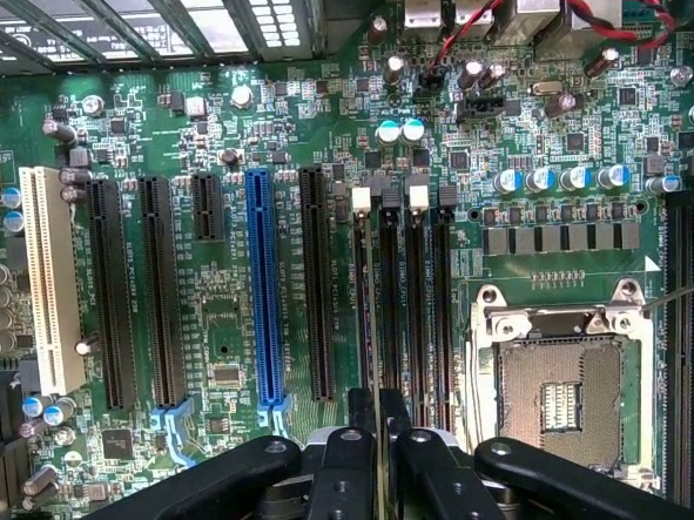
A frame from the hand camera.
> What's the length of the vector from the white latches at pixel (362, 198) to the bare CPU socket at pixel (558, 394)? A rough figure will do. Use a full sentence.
The 3D distance between the white latches at pixel (362, 198) and the bare CPU socket at pixel (558, 394) comes to 113 mm.
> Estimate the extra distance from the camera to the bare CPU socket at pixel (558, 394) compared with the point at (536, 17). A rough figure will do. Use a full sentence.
Along the optical axis, the bare CPU socket at pixel (558, 394) is offset behind the point at (536, 17) by 29 mm.
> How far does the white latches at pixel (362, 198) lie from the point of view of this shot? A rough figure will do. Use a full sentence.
As far as I can tell, the white latches at pixel (362, 198) are 166 mm from the camera.
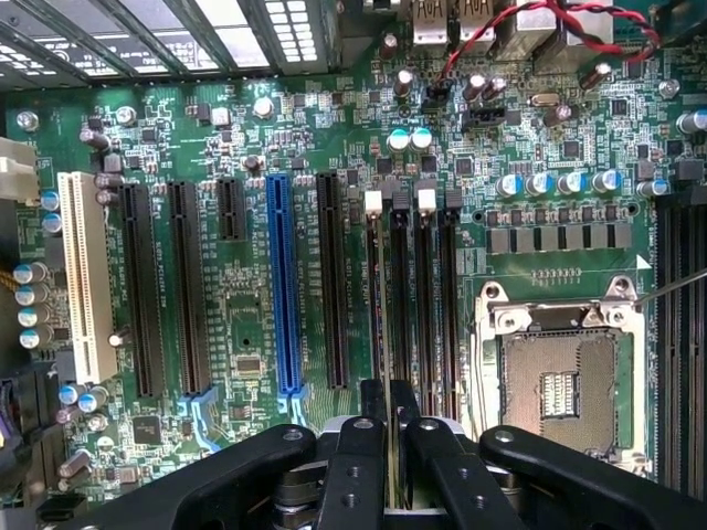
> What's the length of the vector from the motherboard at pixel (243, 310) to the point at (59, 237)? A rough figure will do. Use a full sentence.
The 3D distance between the motherboard at pixel (243, 310) and the point at (59, 237) comes to 84 mm.
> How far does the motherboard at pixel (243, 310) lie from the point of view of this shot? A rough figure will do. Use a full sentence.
As far as I can tell, the motherboard at pixel (243, 310) is 189 mm from the camera.
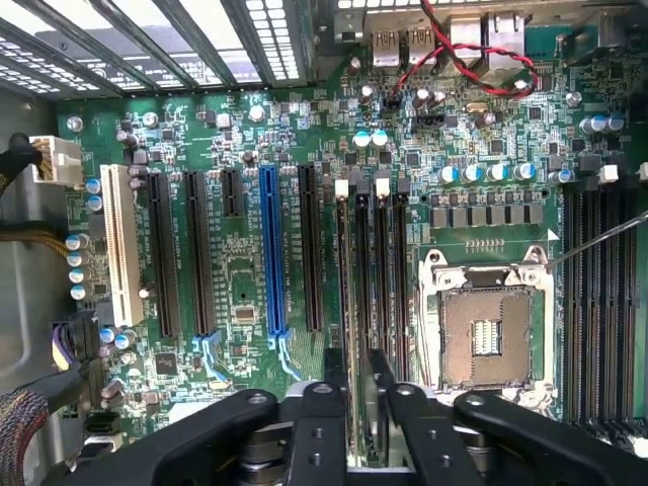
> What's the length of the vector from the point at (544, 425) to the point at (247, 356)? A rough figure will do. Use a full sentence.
The 3D distance between the point at (544, 425) and the point at (247, 356) comes to 169 mm.
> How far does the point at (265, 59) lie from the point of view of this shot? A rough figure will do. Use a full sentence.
As far as I can tell, the point at (265, 59) is 174 mm from the camera.
